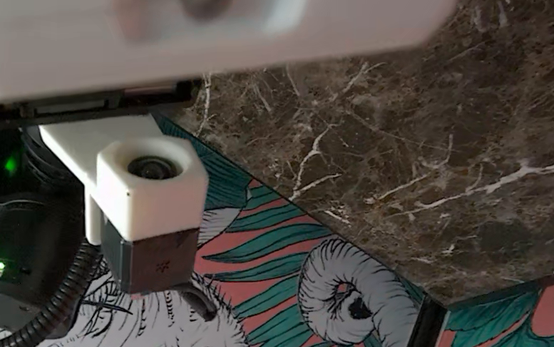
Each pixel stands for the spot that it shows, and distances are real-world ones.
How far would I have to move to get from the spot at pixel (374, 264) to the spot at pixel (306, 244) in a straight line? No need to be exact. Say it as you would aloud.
Thirteen centimetres
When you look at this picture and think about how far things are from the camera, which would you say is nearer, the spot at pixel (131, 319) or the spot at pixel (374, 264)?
The spot at pixel (131, 319)
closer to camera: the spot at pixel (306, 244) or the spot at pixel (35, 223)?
The spot at pixel (35, 223)
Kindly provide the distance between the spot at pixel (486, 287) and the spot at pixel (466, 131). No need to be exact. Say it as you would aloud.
Twenty-eight centimetres
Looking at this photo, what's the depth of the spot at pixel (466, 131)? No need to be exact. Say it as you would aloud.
Fifty-eight centimetres
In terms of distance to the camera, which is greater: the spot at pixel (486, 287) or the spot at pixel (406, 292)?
The spot at pixel (406, 292)
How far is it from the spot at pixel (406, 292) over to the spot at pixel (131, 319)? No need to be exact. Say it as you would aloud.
Forty-nine centimetres
